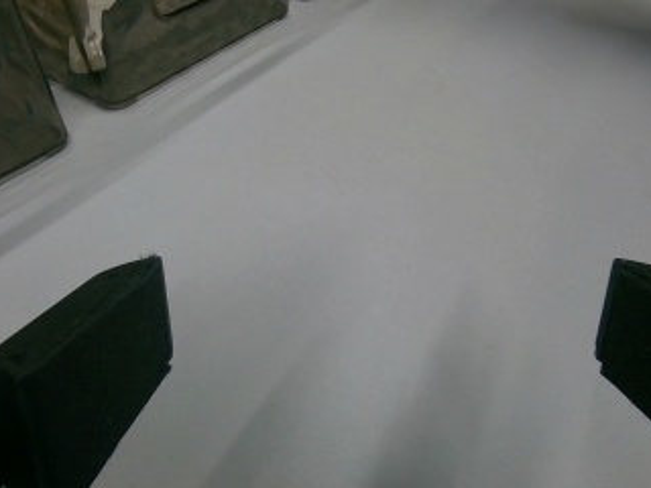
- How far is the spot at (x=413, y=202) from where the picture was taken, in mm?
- 192 mm
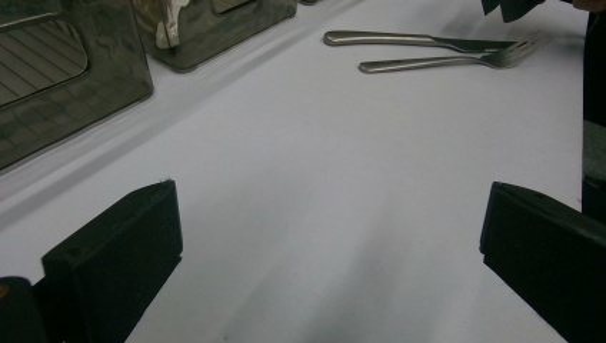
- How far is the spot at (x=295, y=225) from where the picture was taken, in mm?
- 158 mm
